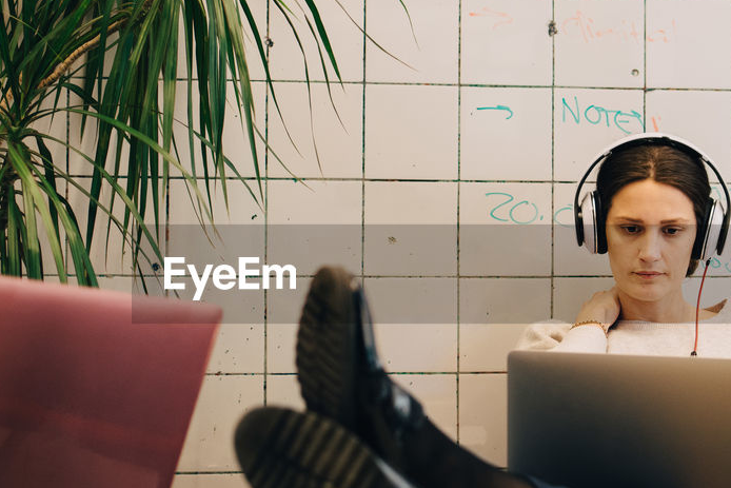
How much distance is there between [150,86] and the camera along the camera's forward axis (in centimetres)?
167

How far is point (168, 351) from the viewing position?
96 centimetres

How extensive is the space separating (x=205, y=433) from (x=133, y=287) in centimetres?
36

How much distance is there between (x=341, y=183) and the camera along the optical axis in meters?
2.08

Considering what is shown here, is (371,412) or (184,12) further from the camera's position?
(184,12)

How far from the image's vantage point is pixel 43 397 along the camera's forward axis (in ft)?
2.93

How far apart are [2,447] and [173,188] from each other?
1176mm

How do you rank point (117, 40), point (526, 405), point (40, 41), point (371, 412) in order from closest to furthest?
point (371, 412) < point (526, 405) < point (40, 41) < point (117, 40)

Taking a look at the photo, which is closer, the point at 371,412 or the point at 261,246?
the point at 371,412

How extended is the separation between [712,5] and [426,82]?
71 centimetres

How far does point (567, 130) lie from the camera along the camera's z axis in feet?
7.07

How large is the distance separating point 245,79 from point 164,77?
18 cm

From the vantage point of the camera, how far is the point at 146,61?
5.70ft

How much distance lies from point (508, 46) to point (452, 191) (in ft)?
1.17

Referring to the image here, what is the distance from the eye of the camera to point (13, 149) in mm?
1515

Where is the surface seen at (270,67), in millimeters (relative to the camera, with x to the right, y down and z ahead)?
(-215, -394, 2068)

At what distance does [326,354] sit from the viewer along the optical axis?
858 mm

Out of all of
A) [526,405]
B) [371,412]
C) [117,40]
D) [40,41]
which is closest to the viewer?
[371,412]

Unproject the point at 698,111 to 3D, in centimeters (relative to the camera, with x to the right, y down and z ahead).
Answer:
(78, -31, 220)

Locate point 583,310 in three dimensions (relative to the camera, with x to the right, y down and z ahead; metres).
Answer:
(0.45, 0.14, 1.92)

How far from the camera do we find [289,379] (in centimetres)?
206

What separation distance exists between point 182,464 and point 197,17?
962mm
